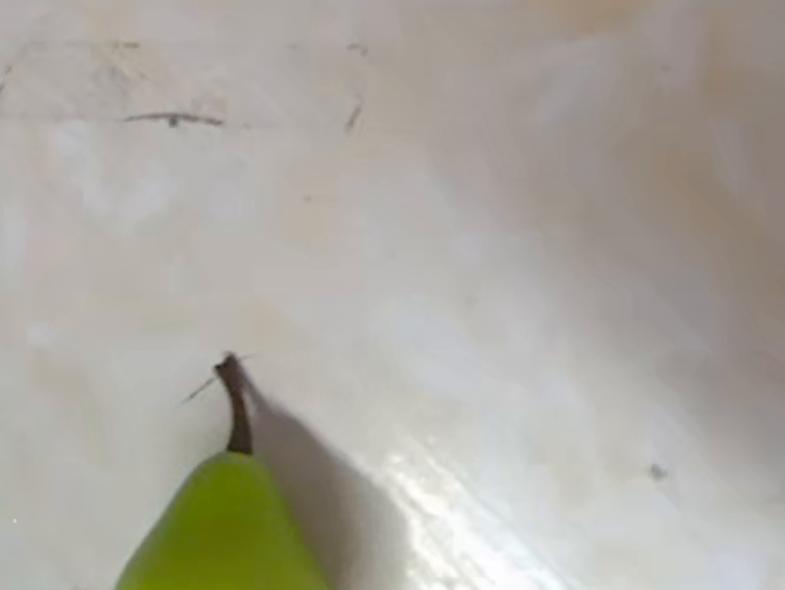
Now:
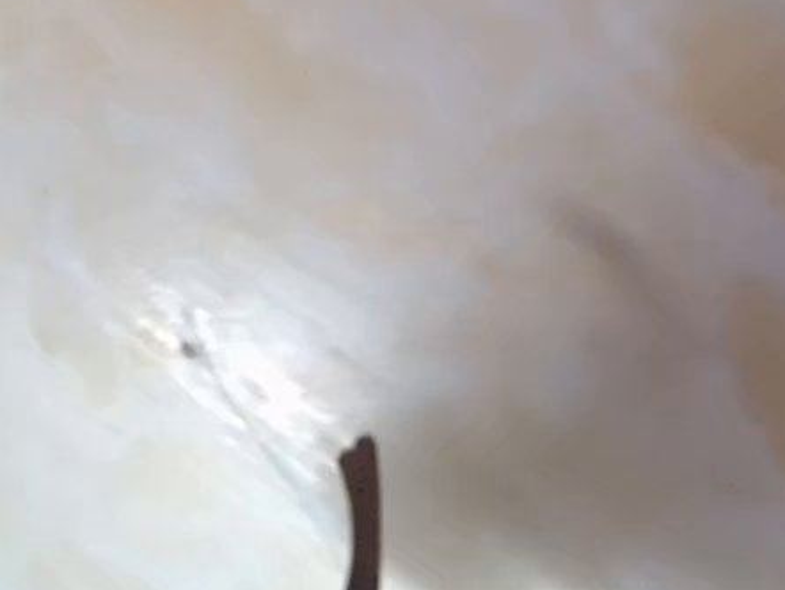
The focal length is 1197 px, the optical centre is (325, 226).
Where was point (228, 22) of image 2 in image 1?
[728, 221]
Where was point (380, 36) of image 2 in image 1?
out of view
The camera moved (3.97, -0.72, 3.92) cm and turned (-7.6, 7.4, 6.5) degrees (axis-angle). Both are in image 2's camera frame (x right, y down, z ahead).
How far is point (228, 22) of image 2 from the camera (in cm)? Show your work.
In image 1: (728, 221)
Lens distortion: small, but non-square pixels can throw off triangulation
Depth ≈ 11.7 cm
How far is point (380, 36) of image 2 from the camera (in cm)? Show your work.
In image 1: out of view, so can't triangulate
Depth ≈ 11.3 cm
